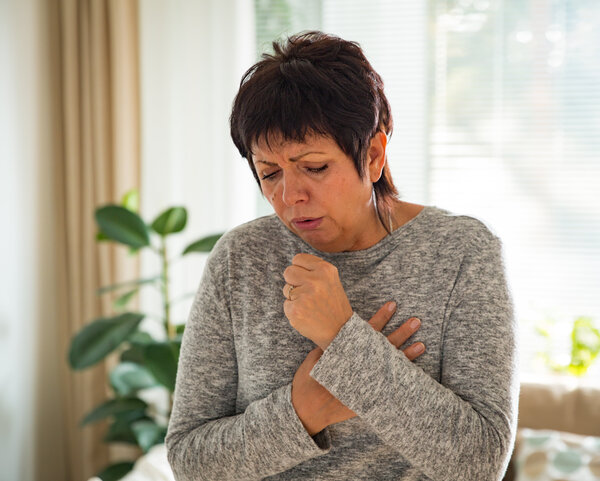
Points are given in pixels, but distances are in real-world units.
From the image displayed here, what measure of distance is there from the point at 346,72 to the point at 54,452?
2.33 meters

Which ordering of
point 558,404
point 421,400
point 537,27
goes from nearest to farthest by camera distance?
point 421,400, point 558,404, point 537,27

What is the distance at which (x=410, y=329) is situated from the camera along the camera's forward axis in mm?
998

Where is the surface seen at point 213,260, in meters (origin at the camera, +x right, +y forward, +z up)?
(-0.15, 1.11, -0.03)

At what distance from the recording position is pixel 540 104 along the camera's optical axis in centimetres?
243

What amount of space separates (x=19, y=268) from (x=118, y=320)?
1.71ft

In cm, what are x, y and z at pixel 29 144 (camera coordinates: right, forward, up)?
(-104, 248, 37)

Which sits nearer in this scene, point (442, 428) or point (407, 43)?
point (442, 428)

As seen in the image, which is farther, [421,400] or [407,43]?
[407,43]

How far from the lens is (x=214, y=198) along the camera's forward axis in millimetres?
2650

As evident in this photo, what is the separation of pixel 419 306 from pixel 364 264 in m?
0.12

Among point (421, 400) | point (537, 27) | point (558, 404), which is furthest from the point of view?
point (537, 27)

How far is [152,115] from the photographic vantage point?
8.77ft

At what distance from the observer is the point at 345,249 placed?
3.66 ft

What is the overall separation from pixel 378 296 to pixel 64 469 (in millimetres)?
2196

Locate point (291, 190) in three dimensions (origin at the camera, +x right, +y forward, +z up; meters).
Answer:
(-0.01, 0.97, 0.07)

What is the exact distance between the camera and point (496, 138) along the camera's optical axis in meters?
2.49

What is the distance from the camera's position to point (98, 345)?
2.10m

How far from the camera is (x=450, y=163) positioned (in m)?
2.55

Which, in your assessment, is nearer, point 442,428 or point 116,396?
point 442,428

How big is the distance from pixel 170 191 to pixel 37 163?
0.52m

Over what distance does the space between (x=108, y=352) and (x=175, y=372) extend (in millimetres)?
276

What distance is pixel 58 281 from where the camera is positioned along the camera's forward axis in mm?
2686
